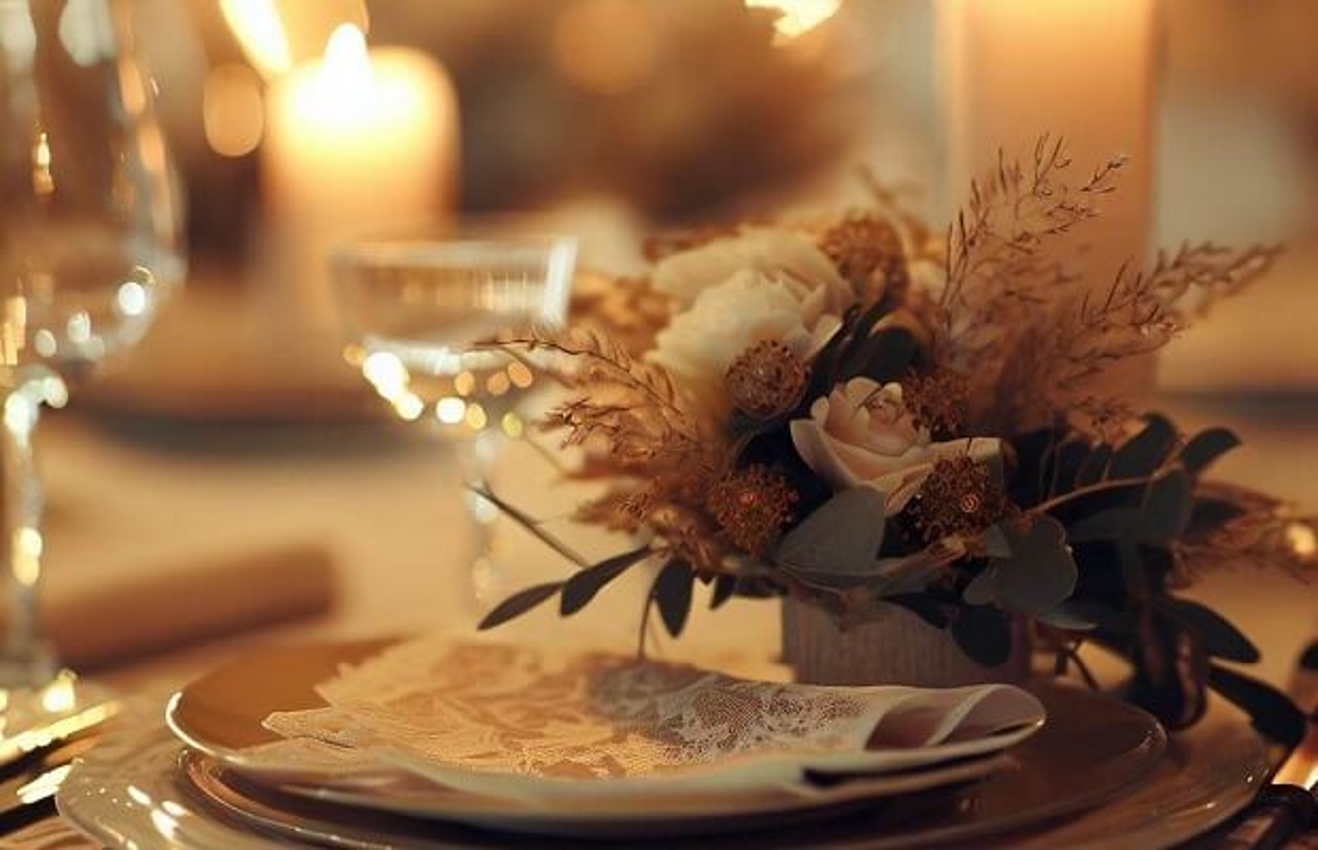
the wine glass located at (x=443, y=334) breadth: 3.5 inches
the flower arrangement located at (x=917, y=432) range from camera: 33.6 inches
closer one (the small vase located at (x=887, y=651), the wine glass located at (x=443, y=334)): the small vase
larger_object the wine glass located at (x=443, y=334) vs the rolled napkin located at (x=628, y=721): the rolled napkin
